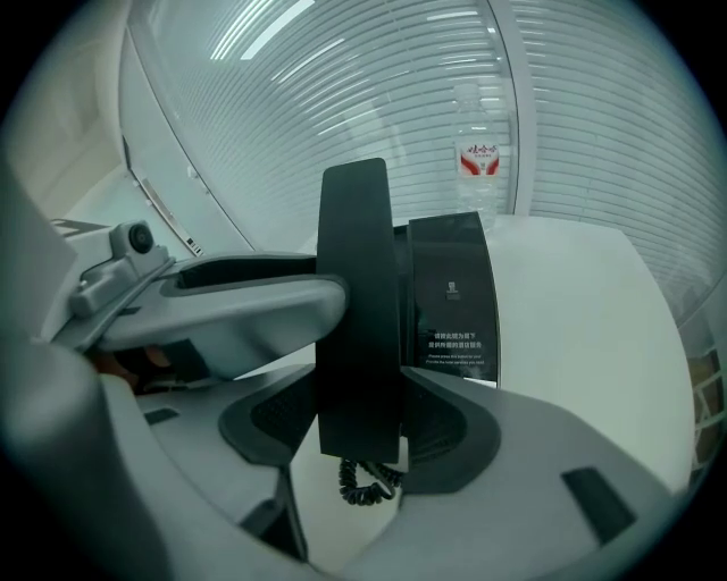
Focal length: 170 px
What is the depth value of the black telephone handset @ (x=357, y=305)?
Approx. 9 cm.
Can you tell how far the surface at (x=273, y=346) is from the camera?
Approx. 6 cm.
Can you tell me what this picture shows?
A grey robotic gripper is holding a black telephone handset above a white table, with window blinds in the background.
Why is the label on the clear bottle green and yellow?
The bottle's label is actually red and white.
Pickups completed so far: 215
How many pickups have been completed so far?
215 pickups
